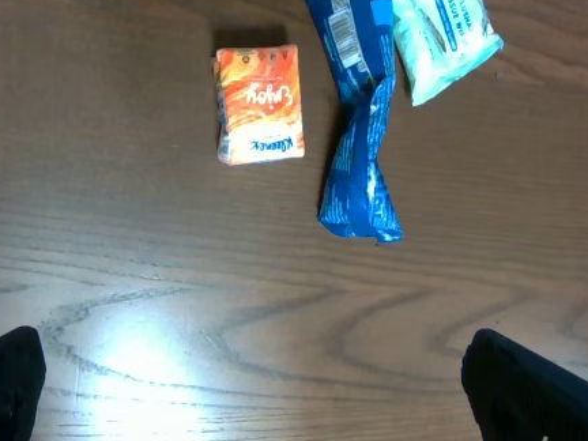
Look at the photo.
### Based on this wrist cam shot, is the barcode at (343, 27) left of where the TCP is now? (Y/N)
N

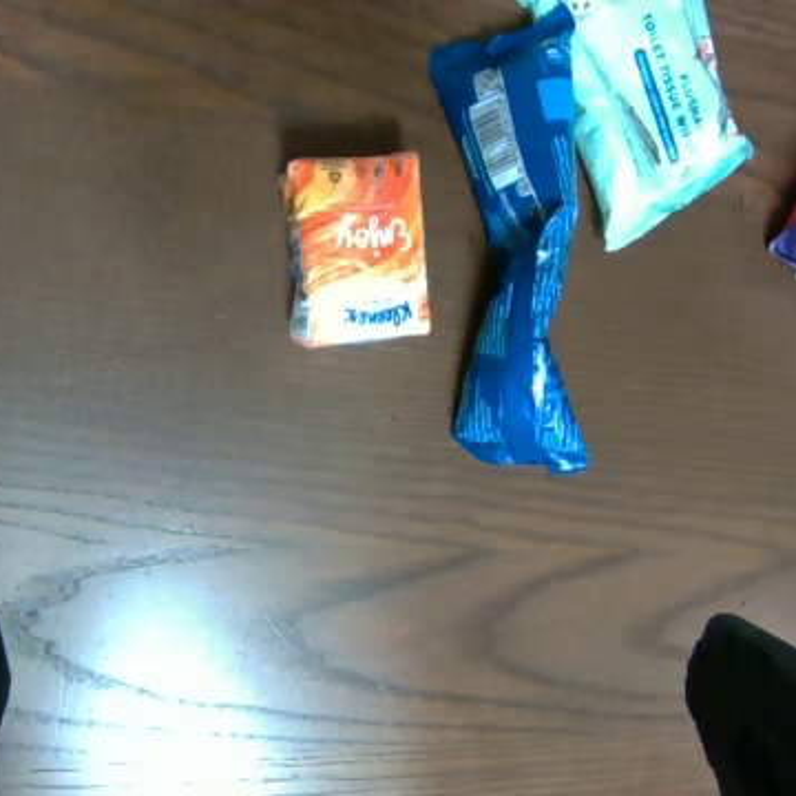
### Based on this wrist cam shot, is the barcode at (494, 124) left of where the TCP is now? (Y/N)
N

